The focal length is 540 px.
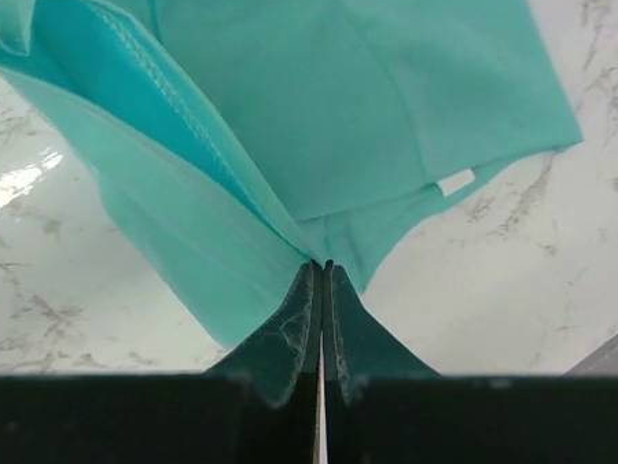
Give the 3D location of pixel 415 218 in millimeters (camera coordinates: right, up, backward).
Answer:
(68, 9, -339)

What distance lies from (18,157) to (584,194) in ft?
1.17

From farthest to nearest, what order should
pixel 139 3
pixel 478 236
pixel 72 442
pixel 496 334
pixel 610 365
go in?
pixel 610 365, pixel 496 334, pixel 478 236, pixel 139 3, pixel 72 442

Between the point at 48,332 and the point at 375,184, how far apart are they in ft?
0.65

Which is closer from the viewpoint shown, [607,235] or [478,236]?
[478,236]

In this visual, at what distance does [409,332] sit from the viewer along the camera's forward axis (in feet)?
1.20

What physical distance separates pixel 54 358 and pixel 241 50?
0.19 meters

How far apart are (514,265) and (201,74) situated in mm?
249

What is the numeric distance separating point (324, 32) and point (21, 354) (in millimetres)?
234

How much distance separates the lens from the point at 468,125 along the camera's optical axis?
12.97 inches

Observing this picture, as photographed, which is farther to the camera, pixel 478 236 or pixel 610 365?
pixel 610 365

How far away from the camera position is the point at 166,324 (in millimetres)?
309

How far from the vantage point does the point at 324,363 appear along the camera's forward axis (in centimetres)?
8.8

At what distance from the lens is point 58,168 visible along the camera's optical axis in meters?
0.27

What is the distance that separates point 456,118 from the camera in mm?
325

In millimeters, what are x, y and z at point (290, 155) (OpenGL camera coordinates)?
(-10, 43, -299)

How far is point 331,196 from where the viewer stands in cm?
31.5

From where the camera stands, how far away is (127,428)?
33mm

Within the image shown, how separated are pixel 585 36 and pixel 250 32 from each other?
0.730ft

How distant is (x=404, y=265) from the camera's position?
347mm

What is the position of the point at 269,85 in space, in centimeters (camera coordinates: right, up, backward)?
(-2.1, 7.8, -28.4)

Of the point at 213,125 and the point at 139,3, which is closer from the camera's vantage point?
the point at 213,125

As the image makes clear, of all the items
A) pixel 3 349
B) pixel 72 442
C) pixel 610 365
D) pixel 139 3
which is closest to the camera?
pixel 72 442
